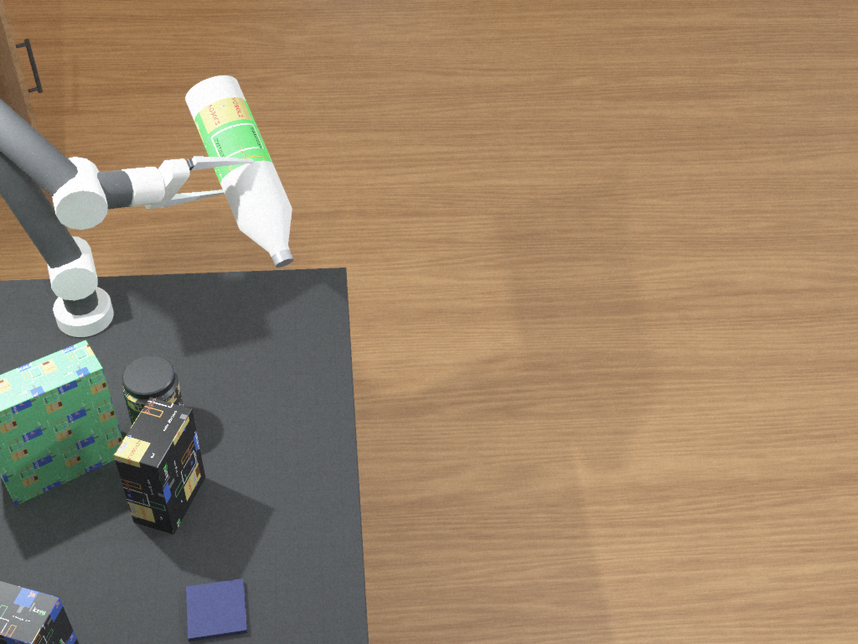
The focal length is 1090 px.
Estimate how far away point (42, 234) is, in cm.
161.4
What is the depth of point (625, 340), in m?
2.65
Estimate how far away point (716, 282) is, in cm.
279.7
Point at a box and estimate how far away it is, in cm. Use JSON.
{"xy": [54, 422], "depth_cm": 148.4}
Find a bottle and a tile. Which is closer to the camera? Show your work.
Bottle: pixel (245, 181), depth ≈ 166.2 cm
Tile: pixel (216, 610), depth ≈ 144.1 cm
Depths: 144.1 < 166.2
Closer: tile
